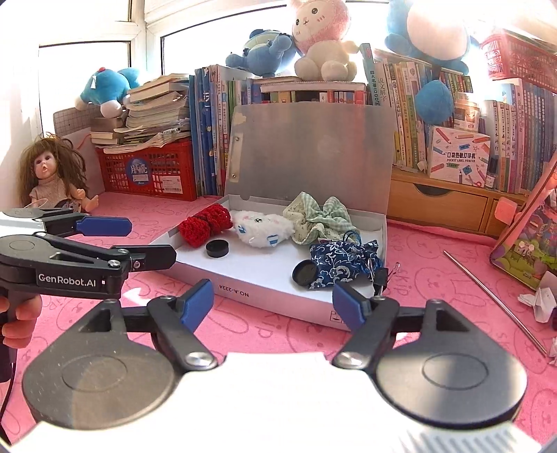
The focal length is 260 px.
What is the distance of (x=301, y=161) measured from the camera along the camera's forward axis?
1.531 feet

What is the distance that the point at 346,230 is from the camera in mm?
366

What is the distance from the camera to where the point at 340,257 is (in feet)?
0.99

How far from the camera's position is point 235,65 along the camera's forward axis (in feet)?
1.60

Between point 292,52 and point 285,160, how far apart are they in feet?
0.88

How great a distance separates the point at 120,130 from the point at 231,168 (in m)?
0.33

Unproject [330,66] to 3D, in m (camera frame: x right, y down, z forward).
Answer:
(0.103, -0.295, 0.422)

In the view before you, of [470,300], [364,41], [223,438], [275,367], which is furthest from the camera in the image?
[364,41]

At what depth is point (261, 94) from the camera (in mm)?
480

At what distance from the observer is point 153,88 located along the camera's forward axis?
48.5cm

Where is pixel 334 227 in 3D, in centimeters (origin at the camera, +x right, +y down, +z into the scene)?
(8.4, 0.7, 36.6)

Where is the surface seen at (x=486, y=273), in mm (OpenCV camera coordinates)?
(318, 78, 290)

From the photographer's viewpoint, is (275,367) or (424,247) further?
(424,247)

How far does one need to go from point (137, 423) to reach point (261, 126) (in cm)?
50.3

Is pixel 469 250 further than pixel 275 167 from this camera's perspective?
No

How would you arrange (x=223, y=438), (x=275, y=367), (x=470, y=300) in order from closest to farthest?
1. (x=223, y=438)
2. (x=275, y=367)
3. (x=470, y=300)

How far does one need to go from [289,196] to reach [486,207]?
386 mm

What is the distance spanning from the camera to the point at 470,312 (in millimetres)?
237

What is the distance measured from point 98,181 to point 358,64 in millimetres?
785

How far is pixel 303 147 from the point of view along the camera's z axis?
0.46 meters

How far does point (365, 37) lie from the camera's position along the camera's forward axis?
0.43 meters

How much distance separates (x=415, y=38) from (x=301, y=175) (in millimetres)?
365

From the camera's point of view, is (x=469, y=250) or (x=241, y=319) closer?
(x=241, y=319)
